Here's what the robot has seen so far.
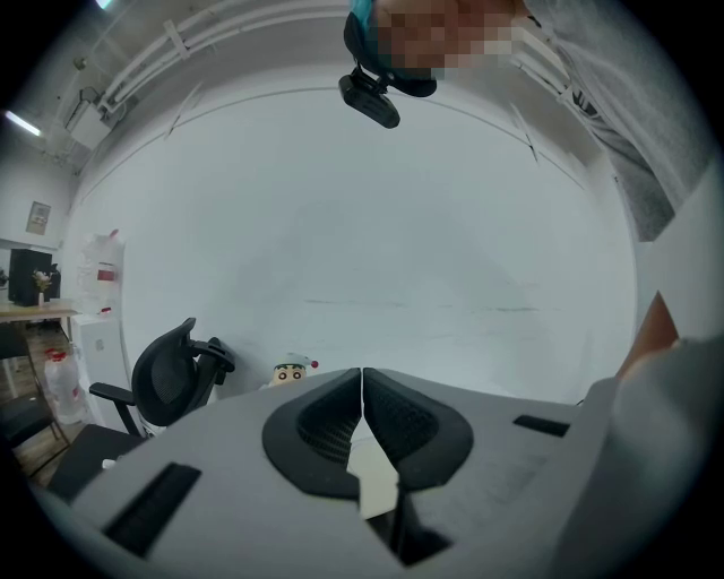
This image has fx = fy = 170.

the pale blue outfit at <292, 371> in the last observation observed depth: 25.4 centimeters.
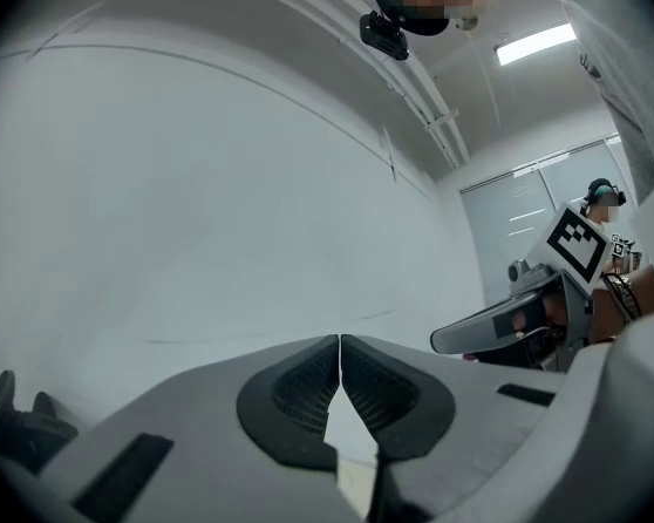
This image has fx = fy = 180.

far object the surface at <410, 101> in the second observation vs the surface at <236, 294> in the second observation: The surface at <410, 101> in the second observation.
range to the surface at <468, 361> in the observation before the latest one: 55.8 centimeters.
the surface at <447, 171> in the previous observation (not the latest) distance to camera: 58.2 centimeters.
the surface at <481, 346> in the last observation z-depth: 11.4 centimeters.
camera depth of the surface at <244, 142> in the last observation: 52.8 centimeters.
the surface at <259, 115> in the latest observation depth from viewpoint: 57.9 centimeters.
